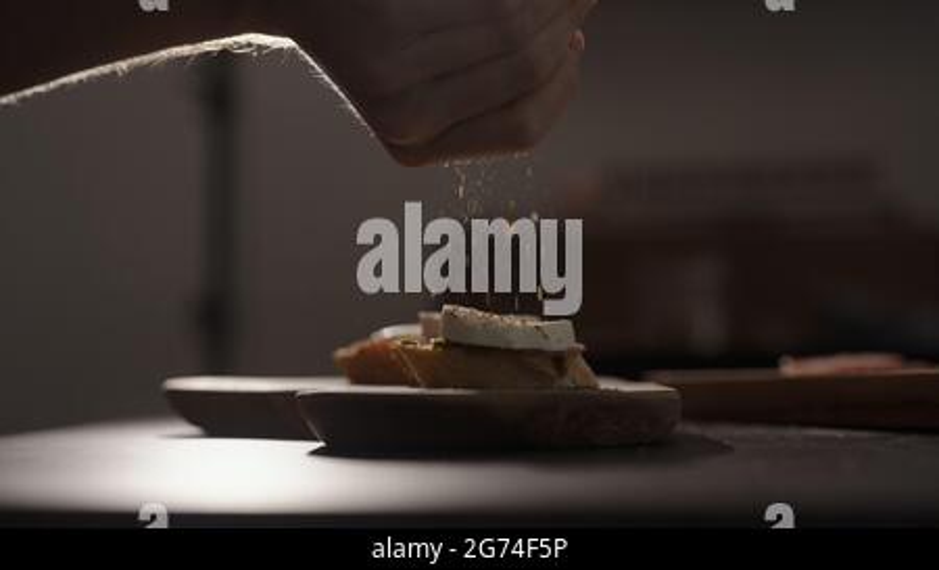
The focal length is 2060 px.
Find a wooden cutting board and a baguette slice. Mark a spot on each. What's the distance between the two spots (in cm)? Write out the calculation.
Wooden cutting board: pixel (426, 414), depth ≈ 88.4 cm
Baguette slice: pixel (493, 368), depth ≈ 93.2 cm
Gap in the image plane ≈ 3.4 cm
Depth gap = 93.2 − 88.4 = 4.8 cm
Distance = √(gap in the image plane² + depth gap²) = √(3.4² + 4.8²) = 5.9 cm
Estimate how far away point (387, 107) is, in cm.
88.1
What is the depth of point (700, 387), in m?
1.10
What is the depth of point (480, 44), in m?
0.87
